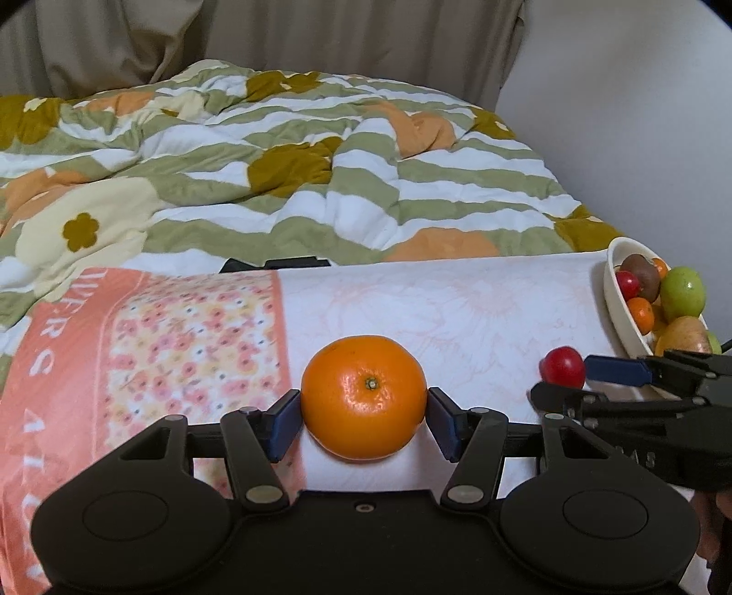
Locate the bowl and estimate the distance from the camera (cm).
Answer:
[613,293], 23.5 cm

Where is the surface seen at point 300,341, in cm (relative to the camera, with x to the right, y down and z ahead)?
(-3.7, 1.2, 19.0)

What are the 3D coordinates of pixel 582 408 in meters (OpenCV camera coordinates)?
(0.112, 0.046, 0.147)

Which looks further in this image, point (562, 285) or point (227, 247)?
point (227, 247)

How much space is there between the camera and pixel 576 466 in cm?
6.4

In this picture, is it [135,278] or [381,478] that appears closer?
[381,478]

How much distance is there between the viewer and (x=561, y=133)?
843 mm

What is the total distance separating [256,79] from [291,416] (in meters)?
0.979

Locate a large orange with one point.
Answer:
(363,396)

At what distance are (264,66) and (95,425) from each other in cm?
125.0

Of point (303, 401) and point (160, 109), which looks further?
point (160, 109)

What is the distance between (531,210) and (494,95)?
2.767ft

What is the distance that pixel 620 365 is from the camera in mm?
178

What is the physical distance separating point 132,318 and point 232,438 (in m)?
0.139

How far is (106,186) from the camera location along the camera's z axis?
1.353 ft

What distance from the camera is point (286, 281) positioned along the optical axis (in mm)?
223

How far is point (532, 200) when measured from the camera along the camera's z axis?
67.8 cm

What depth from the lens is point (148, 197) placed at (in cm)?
44.2

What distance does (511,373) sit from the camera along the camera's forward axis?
0.206 m

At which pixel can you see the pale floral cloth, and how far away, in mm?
(457, 311), 223 mm
